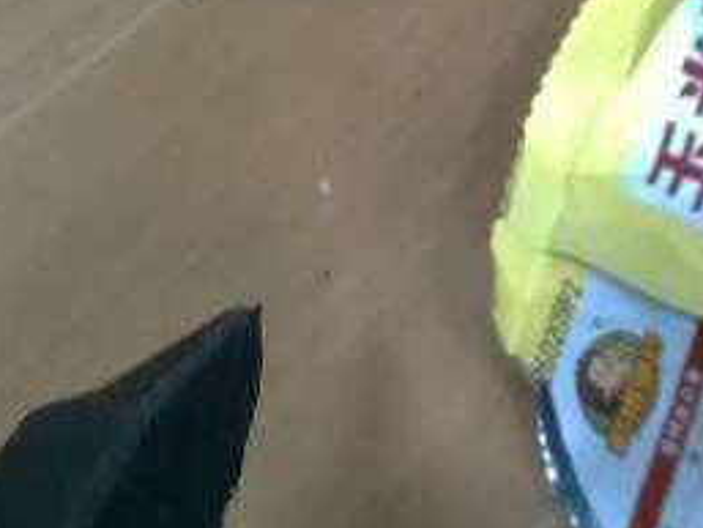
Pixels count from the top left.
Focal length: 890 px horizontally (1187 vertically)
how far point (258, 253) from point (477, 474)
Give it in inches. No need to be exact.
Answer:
3 inches
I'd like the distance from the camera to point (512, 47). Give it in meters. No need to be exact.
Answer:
0.21 meters
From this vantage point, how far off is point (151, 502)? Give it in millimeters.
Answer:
95 millimeters
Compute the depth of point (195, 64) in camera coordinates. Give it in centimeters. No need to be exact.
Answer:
24 centimeters
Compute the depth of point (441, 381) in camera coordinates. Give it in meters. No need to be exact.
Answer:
0.18 meters
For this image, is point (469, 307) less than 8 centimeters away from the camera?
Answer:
no
